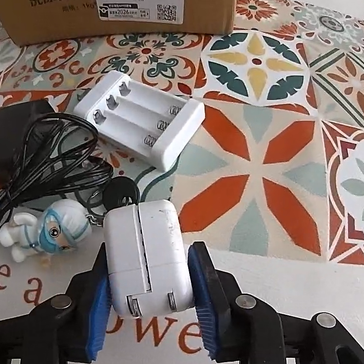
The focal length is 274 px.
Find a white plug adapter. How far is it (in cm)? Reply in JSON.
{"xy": [146, 258], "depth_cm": 9.5}
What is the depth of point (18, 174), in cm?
14.2
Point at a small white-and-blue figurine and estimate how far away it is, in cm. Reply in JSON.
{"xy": [42, 232], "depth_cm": 12.5}
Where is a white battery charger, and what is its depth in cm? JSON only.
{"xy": [142, 119], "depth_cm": 17.0}
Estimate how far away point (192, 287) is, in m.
0.094
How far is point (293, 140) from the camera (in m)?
0.157
